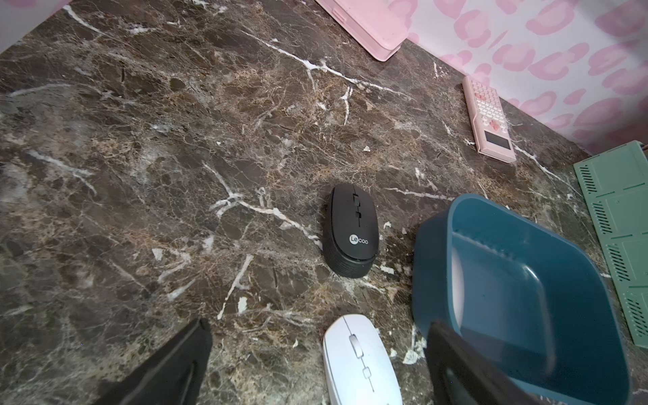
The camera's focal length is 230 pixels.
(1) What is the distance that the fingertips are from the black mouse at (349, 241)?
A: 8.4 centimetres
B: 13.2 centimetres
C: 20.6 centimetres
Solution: B
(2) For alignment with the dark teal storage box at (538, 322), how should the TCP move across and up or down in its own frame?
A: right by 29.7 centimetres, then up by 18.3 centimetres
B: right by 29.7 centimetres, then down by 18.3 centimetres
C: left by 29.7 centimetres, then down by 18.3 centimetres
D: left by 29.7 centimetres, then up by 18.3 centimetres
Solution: B
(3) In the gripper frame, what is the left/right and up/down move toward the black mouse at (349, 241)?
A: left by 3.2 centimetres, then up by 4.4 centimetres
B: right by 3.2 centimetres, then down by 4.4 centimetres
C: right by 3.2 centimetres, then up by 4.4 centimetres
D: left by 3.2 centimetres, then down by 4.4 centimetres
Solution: B
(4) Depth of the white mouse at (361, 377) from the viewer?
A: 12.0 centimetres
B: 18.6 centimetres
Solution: B
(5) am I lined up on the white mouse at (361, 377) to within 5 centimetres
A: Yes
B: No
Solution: B
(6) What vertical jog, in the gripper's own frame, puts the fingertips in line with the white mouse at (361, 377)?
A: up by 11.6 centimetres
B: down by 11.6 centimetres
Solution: B
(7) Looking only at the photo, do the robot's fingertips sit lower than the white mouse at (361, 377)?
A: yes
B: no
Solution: B
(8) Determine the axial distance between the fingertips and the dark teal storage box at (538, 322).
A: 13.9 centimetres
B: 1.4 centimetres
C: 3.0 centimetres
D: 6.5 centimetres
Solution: A
